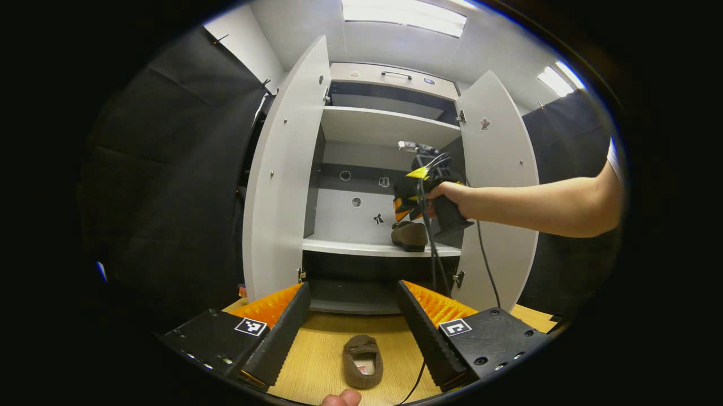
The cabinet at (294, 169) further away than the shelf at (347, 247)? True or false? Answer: false
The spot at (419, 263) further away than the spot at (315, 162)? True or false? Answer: true
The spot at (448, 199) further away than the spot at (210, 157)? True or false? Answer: false
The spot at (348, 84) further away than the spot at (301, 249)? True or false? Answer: true
